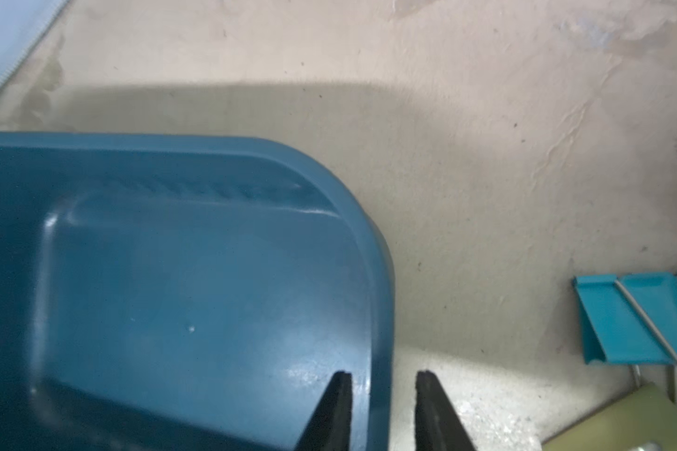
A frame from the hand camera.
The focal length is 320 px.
### How far does the camera sit from the binder clips at pixel (668, 324)? Reply in plain English.
About 11.3 cm from the camera.

### By how much should the gripper move forward to bring its tips level with the storage box at pixel (158, 300)? Reply in plain English.
Approx. 7.4 cm.

### What direction, left or right, puts the gripper in line with the storage box at pixel (158, 300)? Reply in plain English.
The storage box at pixel (158, 300)? left.

